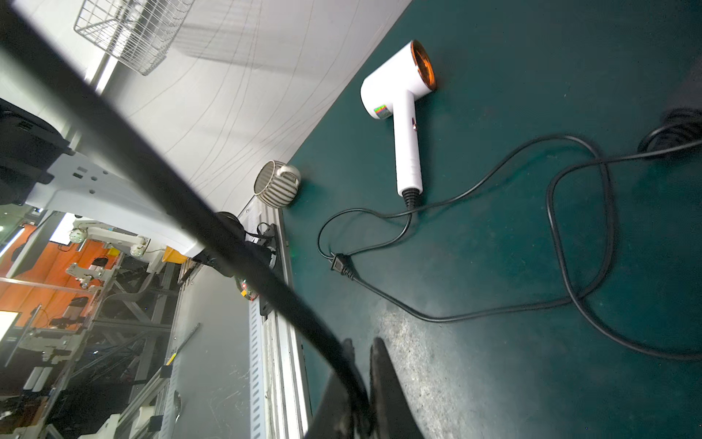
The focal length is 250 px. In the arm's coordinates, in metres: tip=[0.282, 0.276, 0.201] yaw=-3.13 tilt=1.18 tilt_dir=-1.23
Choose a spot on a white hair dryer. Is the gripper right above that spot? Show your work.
White hair dryer: at (400, 81)
Where the gripper would land: (495, 380)
Error right in the image ≈ -0.016 m
Error up in the image ≈ 0.371 m
Image right, in the arm's axes = (cos(yaw), sin(yaw)) = (cos(-3.13), sin(-3.13)) = (-1.000, -0.012)
Image up, in the arm's axes = (-sin(yaw), cos(yaw)) = (0.012, -1.000)
Move = error right · image right + error up · image up = -0.016 · (-1.000, -0.012) + 0.371 · (0.012, -1.000) = (0.020, -0.371) m
New position = tip + move = (0.282, 0.276) + (0.020, -0.371) = (0.302, -0.095) m
Distance to move = √(0.020² + (-0.371)²) = 0.372 m
Lined up (within 0.02 m)? 0.372 ≥ 0.02, so no
